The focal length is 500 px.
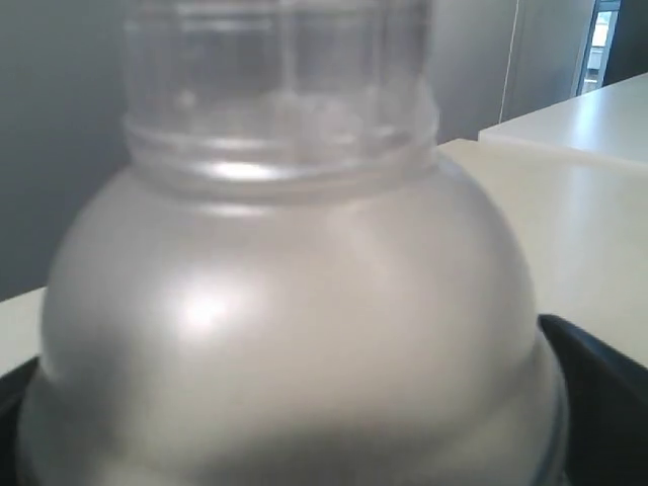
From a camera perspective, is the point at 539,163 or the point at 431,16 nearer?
the point at 539,163

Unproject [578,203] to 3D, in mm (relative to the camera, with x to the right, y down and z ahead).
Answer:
(299, -20, 587)

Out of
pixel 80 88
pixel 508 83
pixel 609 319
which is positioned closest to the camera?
pixel 609 319

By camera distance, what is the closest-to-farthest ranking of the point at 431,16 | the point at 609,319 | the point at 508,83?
the point at 609,319 < the point at 431,16 < the point at 508,83

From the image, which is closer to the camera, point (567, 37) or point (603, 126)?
point (603, 126)

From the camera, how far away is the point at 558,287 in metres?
0.425

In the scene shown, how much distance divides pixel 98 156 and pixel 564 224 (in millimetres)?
611

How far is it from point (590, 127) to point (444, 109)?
57.4 centimetres

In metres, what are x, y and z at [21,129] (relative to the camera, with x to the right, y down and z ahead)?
(-0.382, -0.116, 0.641)

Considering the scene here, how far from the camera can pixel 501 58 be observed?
1520 mm

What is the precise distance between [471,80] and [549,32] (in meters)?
0.548

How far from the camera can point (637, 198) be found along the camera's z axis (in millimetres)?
595

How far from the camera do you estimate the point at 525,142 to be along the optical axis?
0.744 m

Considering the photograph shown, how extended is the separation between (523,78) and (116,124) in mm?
1406

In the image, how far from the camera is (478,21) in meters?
1.359

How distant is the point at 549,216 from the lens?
0.550 metres

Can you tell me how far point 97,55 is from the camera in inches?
26.60

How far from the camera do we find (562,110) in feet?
2.999

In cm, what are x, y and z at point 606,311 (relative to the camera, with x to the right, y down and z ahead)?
(22.1, 7.1, 39.1)

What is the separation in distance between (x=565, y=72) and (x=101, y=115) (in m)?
1.827

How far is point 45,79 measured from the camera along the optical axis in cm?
64.2

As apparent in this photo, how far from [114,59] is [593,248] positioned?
2.088 ft

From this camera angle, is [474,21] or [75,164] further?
[474,21]
